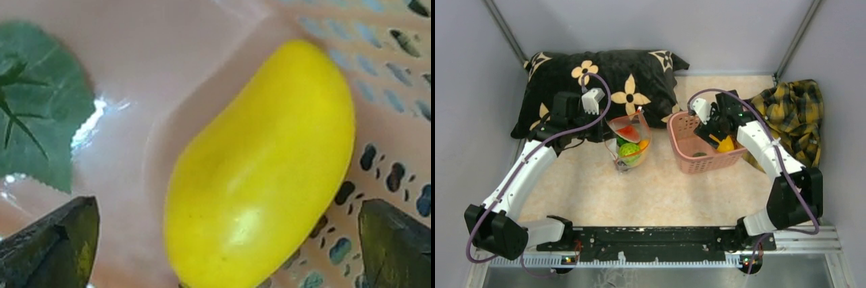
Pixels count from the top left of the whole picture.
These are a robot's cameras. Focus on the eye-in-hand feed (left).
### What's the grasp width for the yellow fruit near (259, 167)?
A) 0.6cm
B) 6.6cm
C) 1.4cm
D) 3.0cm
B)

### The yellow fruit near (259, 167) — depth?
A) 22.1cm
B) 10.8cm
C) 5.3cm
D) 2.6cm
A)

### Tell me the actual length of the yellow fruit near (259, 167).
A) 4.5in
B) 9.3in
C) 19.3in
A)

